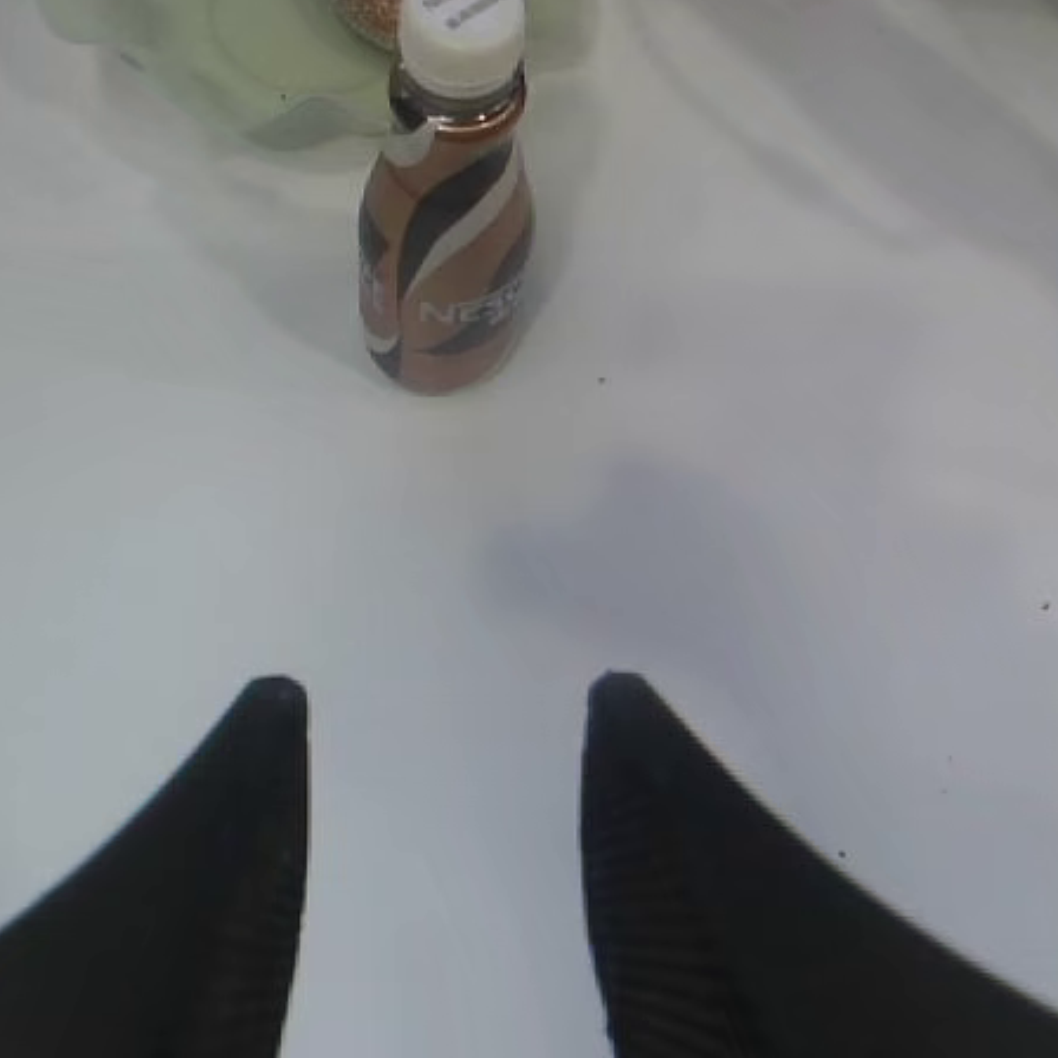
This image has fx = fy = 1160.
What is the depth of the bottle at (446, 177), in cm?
33.9
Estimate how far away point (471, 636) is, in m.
0.395
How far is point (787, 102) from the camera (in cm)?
49.1
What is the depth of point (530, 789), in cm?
37.5
